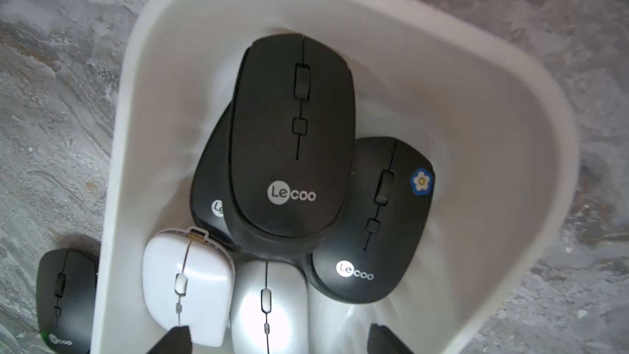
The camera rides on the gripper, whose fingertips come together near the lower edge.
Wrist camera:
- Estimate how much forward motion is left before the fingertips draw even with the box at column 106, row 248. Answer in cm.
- About 2.9 cm.
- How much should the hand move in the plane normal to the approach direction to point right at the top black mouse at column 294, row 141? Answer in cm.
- You'd move 0.4 cm to the right and 6.2 cm up.
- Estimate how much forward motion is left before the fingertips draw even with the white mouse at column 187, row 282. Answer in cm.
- About 4.1 cm.
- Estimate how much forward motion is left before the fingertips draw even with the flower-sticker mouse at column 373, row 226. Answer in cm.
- About 4.8 cm.
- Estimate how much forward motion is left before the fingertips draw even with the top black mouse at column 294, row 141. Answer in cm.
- About 3.8 cm.
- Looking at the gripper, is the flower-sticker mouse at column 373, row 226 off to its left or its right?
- Going by the photo, right.
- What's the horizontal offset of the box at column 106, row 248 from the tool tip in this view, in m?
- About 0.081 m to the left, I think.
